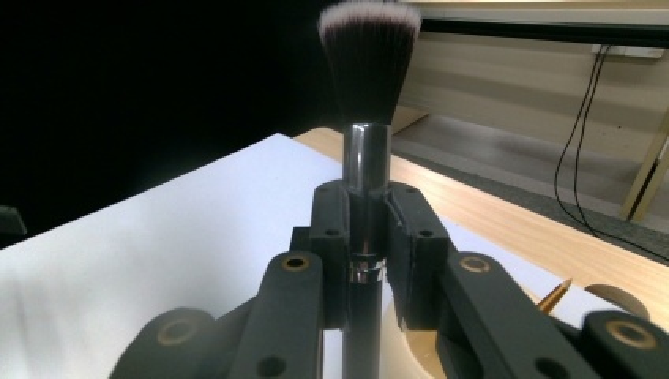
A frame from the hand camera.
Do you think point (646,221) or the makeup brush @ (366,71) is closer to the camera?
The makeup brush @ (366,71)
Which one is more in the foreground, point (592,210) or point (202,193)?
Point (202,193)
Point (343,234) is how far from the camera?
About 0.07 m
Where along the depth axis is point (489,122), counting from the camera?
About 1.52 m
Point (202,193) from the makeup brush @ (366,71), distance?
About 0.48 m
Estimate the distance from the camera to point (630,210).
About 1.31 m
Work out how far point (540,100) is from the camera's viewpoint.
About 1.32 m
